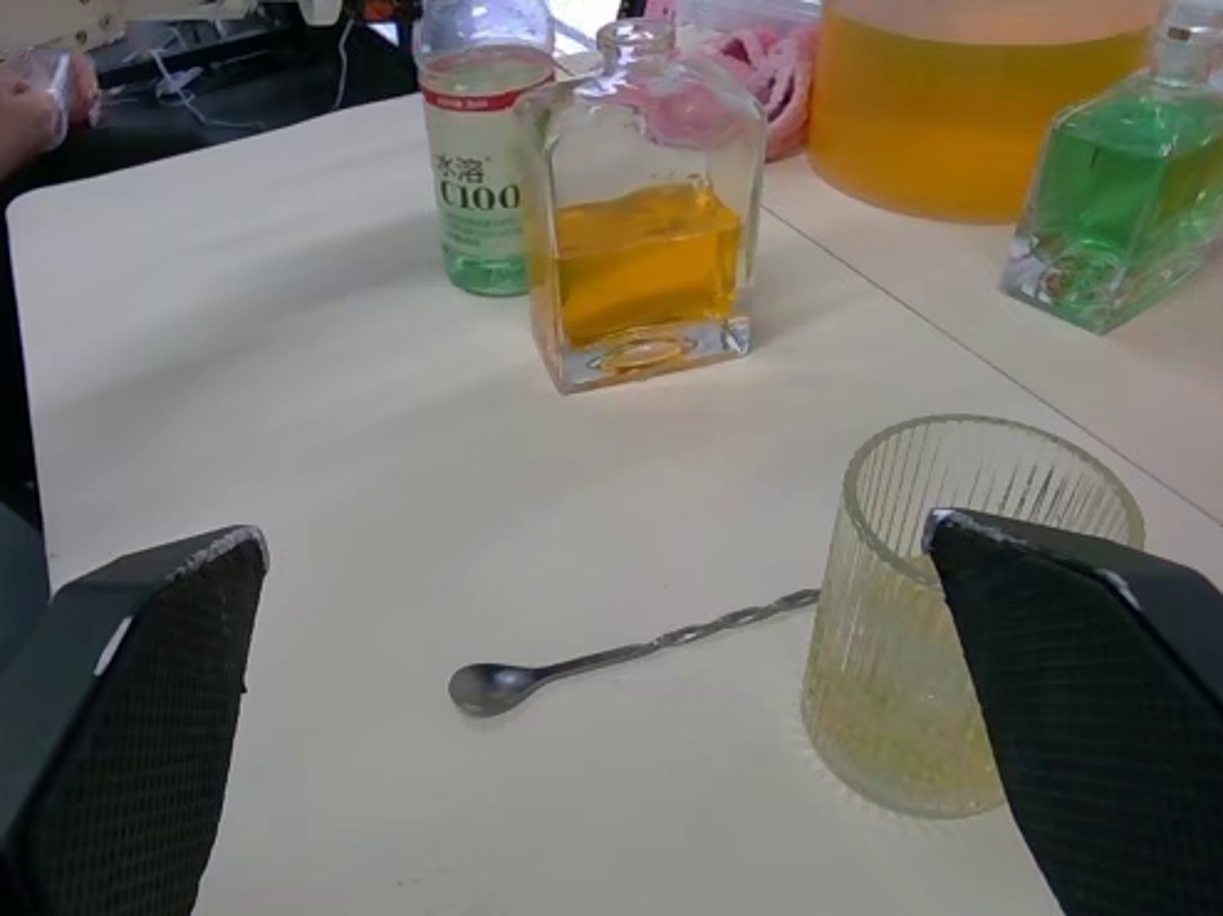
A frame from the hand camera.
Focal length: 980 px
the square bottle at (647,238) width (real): 9.4 centimetres
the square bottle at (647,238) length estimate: 14.3 centimetres
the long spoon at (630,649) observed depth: 32.3 centimetres
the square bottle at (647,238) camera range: 39.0 centimetres
